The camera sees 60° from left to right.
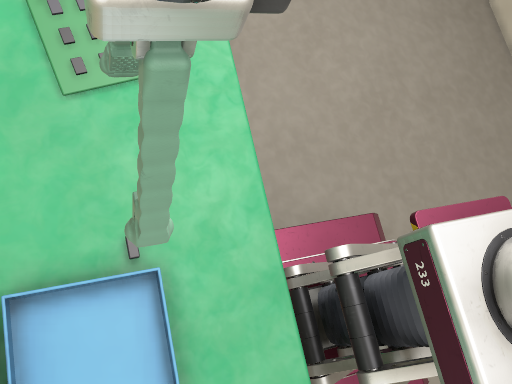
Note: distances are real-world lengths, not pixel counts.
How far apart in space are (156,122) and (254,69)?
5.119 feet

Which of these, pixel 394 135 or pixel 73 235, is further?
pixel 394 135

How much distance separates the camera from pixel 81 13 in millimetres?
665

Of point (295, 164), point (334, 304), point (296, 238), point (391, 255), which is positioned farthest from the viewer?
point (295, 164)

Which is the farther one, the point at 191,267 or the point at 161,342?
the point at 191,267

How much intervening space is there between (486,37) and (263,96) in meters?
1.266

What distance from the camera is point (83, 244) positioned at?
57.0cm

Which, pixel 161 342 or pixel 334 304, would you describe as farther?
pixel 334 304

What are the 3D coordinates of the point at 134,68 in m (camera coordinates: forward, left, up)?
(0.281, 0.078, 0.079)

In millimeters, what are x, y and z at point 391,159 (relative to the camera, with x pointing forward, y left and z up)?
(1732, -533, 128)

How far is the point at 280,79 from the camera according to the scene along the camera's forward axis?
1.689m

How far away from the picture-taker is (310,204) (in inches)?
61.41

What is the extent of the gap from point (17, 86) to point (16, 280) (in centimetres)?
26.6

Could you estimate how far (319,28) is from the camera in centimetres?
183.1

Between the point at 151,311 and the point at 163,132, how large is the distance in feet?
1.442

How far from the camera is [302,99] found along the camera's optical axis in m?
1.692

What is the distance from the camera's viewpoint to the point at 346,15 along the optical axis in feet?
6.240

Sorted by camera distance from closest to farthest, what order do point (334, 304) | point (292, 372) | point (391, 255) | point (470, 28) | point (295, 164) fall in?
point (292, 372), point (391, 255), point (334, 304), point (295, 164), point (470, 28)

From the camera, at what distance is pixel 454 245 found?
55.1 cm

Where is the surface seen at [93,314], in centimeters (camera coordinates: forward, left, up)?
(54.4, 20.1, -15.1)

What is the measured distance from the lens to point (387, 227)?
162.8 cm

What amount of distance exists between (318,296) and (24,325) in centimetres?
72.4

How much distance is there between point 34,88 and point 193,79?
0.747 ft
